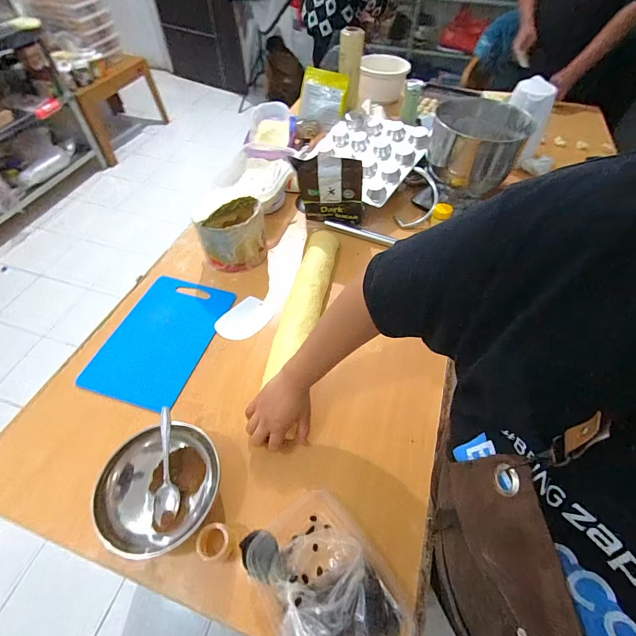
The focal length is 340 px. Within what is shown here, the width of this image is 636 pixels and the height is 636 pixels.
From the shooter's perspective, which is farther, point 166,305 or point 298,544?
point 166,305

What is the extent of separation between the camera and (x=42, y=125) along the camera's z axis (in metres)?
1.774

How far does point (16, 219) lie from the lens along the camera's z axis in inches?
71.02

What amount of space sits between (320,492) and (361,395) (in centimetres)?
17.9

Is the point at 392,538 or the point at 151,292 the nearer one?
the point at 392,538

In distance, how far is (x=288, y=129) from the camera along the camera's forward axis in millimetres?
1074

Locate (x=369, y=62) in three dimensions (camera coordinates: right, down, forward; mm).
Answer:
(196, -959, 1261)

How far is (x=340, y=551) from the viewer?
48.0 centimetres

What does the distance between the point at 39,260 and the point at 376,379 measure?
1.904 metres

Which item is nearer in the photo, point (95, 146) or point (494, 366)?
point (494, 366)

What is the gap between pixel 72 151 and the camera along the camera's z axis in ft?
6.364

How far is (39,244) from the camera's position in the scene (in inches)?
69.90

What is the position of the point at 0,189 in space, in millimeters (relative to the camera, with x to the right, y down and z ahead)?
(-1600, -650, 1709)

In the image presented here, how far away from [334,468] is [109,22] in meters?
2.807

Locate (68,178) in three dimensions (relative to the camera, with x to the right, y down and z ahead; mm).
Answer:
(-1475, -828, 2002)

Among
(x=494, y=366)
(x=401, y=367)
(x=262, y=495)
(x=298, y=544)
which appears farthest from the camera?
(x=401, y=367)

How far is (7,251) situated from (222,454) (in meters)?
1.948

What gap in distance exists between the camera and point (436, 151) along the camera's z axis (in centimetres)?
92.1

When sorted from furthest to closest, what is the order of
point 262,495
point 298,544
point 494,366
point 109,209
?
point 109,209
point 262,495
point 298,544
point 494,366

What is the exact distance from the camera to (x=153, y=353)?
0.703m

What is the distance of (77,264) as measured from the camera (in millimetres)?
1735

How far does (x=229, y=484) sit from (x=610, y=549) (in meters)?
0.492

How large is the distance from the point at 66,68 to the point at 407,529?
2.562m
